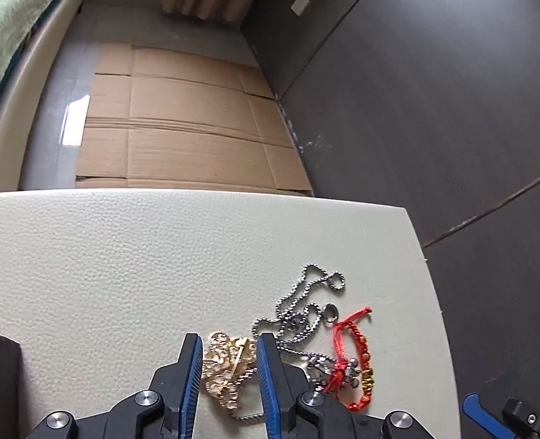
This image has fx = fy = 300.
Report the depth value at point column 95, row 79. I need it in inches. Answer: 29.2 in.
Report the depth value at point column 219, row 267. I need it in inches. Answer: 6.2 in.
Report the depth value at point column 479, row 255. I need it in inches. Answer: 19.4 in.
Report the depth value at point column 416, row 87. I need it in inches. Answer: 24.2 in.
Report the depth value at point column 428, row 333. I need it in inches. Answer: 8.9 in.
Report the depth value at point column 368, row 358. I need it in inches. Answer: 6.9 in.
